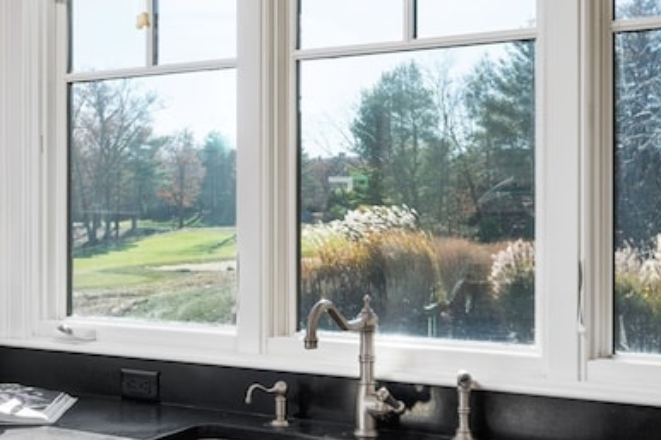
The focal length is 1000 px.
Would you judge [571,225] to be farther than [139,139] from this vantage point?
No

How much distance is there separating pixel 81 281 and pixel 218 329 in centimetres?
45

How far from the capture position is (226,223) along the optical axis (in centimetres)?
229

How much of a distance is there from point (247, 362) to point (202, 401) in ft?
0.51

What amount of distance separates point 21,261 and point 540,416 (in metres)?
1.35

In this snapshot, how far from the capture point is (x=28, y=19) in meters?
2.51

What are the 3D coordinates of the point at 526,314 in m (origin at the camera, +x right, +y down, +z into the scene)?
(0.38, 0.18, 1.93)

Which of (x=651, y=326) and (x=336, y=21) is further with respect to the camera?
(x=336, y=21)

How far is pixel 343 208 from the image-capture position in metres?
2.14

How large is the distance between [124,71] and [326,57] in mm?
564

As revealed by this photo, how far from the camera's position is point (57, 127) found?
2533 millimetres

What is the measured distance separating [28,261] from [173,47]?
0.65 m

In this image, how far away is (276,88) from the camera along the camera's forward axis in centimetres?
219

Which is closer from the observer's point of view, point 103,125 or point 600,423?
point 600,423

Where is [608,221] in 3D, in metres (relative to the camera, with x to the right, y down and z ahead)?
(0.51, 0.00, 1.85)

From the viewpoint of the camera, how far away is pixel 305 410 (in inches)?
82.4

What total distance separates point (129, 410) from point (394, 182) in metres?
0.77

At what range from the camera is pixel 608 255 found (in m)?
1.85

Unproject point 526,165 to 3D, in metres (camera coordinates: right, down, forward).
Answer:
(0.38, -0.10, 1.94)

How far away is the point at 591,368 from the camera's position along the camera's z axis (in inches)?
71.7

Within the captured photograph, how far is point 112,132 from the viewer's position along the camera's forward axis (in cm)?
248
